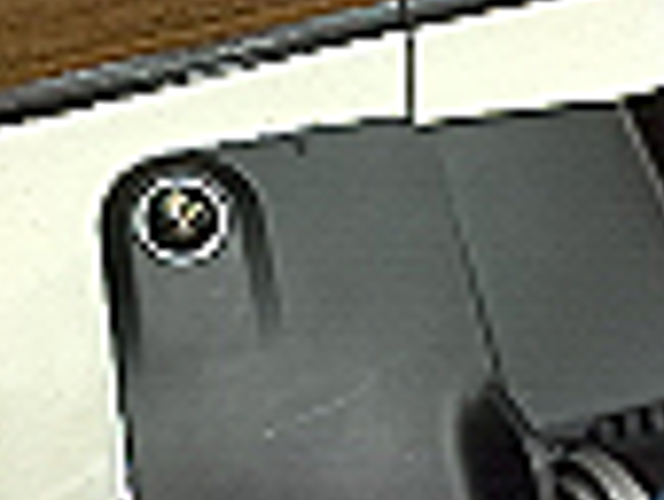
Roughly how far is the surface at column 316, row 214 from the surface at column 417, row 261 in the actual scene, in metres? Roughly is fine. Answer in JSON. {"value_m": 0.07}
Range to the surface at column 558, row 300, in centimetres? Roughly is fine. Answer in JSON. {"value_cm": 49}
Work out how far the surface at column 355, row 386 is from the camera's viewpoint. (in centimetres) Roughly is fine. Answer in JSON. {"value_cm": 43}
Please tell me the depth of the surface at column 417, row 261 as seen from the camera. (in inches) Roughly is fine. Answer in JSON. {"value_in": 18}
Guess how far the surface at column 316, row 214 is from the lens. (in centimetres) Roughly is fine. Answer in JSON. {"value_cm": 46}
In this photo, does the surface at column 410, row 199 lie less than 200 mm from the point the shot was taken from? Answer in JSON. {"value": false}
